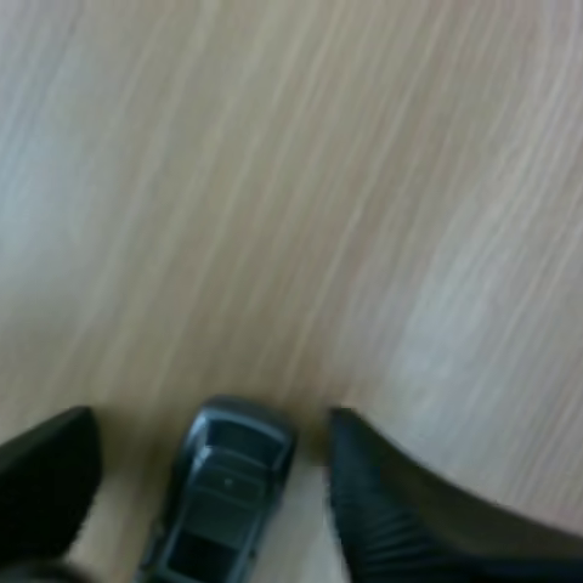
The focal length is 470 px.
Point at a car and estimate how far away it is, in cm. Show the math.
Position in the image: (221, 492)
Edges: (171, 483), (269, 517)
Apparent size = √((269 - 171)² + (517 - 483)²) = 104 px
Physical size ≈ 1.9 cm
Distance = focal length × physical size / apparent size = 470 × 1.9 / 104 = 8.6 cm
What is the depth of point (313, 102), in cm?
9.1
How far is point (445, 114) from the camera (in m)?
0.09
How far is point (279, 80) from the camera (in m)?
0.09
